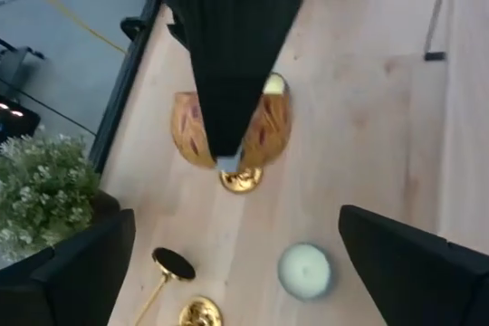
### How far do I shift left or right to line up with the white tealight? A rough figure will do. Answer in a sentence.
To be in line with the white tealight, the fingertips should slide 4 inches to the right.

### What is the projected distance from the fingertips to the white tealight along the approach direction? A rough figure will do. Answer in a sentence.
In the pointing direction, the distance still to close between the jaws and the white tealight is 7 inches.

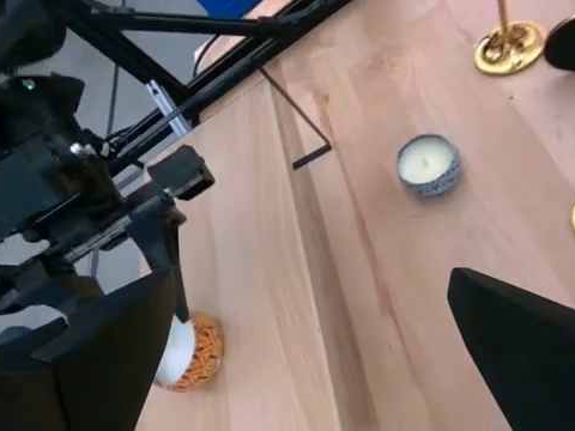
### How far do I shift left or right to line up with the orange-sided candle at (188, 347)? A rough figure will do. Answer in a sentence.
To be in line with the orange-sided candle at (188, 347), the fingertips should slide 3 inches to the left.

### What is the projected distance from the fingertips to the orange-sided candle at (188, 347) along the approach direction? A rough figure will do. Answer in a sentence.
In the pointing direction, the distance still to close between the jaws and the orange-sided candle at (188, 347) is 5 inches.

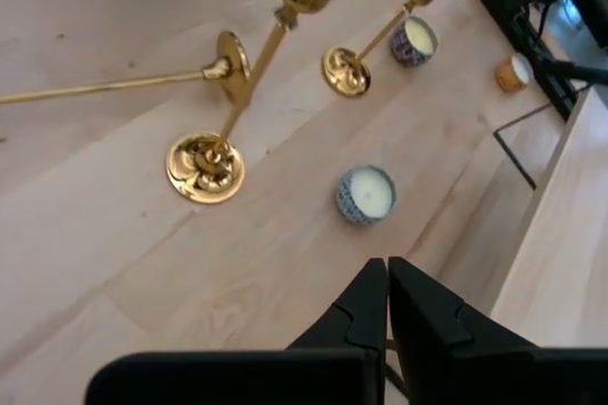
### How far do I shift left or right to line up with the candlesticks at (206, 169)? A rough figure will do. Answer in a sentence.
To be in line with the candlesticks at (206, 169), the fingertips should slide 5 inches to the left.

### What is the projected distance from the fingertips to the candlesticks at (206, 169) along the approach direction? A rough figure will do. Answer in a sentence.
In the pointing direction, the distance still to close between the jaws and the candlesticks at (206, 169) is 8 inches.

